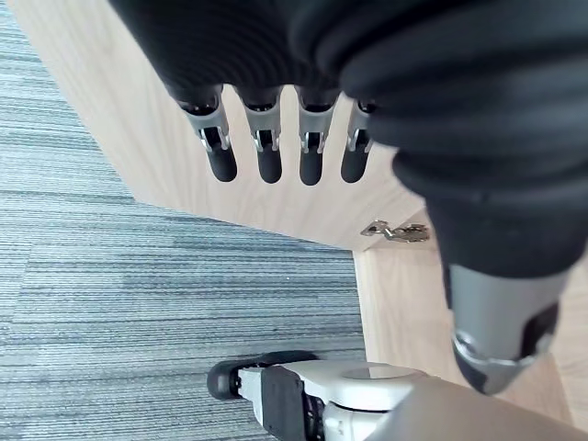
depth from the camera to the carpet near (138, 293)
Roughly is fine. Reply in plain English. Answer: Looks like 496 mm.
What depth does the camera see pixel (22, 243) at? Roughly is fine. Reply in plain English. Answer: The depth is 486 mm.
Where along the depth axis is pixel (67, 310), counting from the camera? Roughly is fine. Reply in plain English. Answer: Somewhere near 464 mm.
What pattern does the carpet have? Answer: Thin streaky stripes
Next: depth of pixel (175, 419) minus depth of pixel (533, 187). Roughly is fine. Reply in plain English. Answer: 402 mm behind.
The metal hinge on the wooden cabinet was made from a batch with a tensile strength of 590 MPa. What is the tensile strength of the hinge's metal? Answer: The hinge's metal has a tensile strength of 590 MPa.
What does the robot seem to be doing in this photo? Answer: It seems to be opening or closing a wooden cabinet door.
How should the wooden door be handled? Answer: Swing it gently on its hinge
